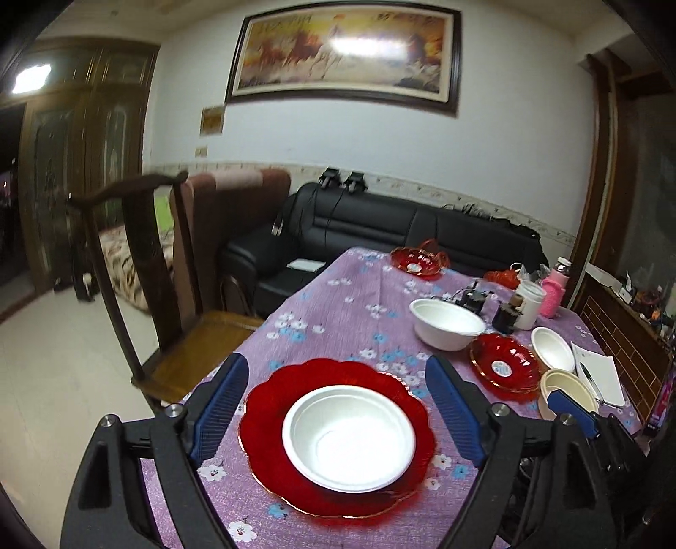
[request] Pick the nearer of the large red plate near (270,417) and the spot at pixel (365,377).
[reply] the large red plate near (270,417)
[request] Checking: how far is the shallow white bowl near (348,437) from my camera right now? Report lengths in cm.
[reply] 25.9cm
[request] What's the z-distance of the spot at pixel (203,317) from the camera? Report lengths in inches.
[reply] 33.4in
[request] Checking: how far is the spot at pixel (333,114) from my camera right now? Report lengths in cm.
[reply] 162.4cm
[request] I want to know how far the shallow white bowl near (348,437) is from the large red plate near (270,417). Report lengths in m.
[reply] 0.090m
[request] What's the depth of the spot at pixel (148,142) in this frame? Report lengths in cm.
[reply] 211.6cm
